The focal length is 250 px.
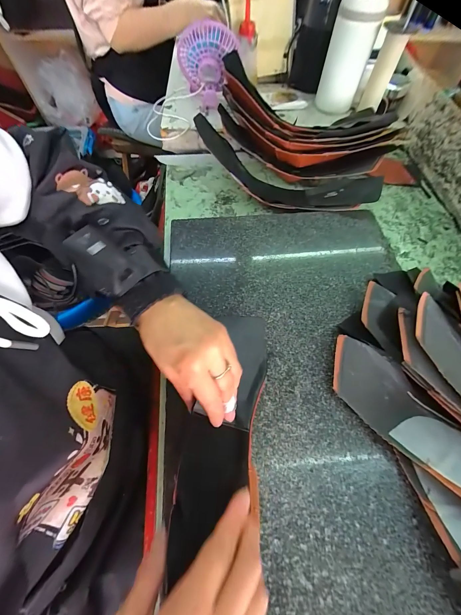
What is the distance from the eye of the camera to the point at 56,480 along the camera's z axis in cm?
19.6

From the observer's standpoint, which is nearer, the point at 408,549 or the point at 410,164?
the point at 408,549

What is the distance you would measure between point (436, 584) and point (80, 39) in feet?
4.671

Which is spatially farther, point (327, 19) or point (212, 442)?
point (327, 19)

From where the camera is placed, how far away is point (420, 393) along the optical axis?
0.270 m

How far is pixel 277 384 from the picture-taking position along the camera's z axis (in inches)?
11.19

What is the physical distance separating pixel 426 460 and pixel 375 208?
413 millimetres

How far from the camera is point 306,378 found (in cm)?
28.8

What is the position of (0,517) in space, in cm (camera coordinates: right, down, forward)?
(-12.1, 11.0, 13.2)

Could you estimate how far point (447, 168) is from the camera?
0.473 metres

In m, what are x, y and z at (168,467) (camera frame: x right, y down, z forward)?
(-0.059, 0.154, 0.242)

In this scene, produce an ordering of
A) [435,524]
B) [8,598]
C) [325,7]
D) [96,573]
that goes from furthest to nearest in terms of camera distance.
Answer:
[325,7] > [96,573] > [435,524] > [8,598]

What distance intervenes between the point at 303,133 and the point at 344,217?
7.78 inches

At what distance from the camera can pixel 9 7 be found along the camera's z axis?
106.3 cm

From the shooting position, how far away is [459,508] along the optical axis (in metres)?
0.220

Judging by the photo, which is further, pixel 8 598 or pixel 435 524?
pixel 435 524

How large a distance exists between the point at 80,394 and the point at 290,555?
8.97 inches

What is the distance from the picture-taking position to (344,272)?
0.360 metres

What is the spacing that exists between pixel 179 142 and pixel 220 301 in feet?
1.407

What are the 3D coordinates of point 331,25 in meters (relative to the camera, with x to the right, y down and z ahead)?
(0.208, -0.581, 0.517)

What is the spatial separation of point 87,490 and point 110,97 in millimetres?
1192

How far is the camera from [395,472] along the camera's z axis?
24.7cm

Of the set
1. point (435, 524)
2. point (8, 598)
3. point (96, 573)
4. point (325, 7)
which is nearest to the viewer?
point (8, 598)
